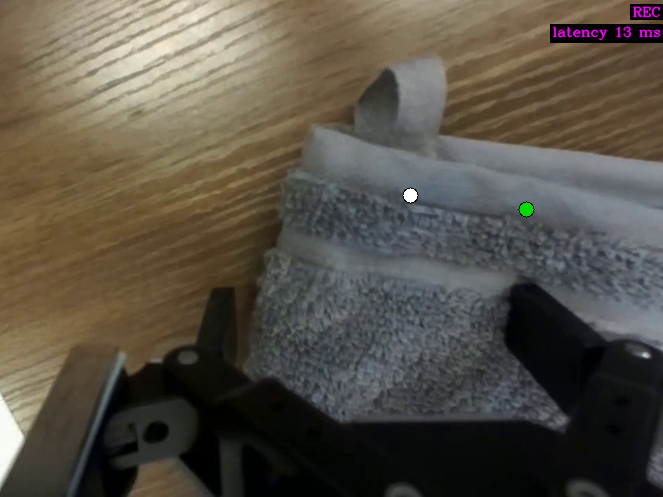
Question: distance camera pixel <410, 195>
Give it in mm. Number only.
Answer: 150

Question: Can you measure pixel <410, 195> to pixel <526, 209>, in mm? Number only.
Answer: 33

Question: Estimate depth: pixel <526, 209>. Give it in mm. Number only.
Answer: 151

